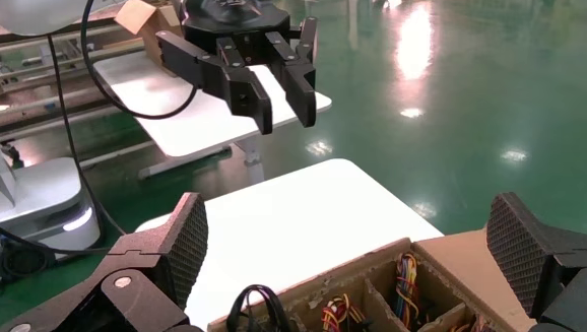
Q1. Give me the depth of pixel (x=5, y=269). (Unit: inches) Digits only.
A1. 66.7

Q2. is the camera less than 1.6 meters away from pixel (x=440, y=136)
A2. no

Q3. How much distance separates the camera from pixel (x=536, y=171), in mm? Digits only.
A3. 2090

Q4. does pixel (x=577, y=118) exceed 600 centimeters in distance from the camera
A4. no

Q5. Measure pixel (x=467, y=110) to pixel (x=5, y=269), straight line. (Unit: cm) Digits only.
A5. 249.0

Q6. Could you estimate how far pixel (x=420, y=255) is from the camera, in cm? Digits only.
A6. 50.2

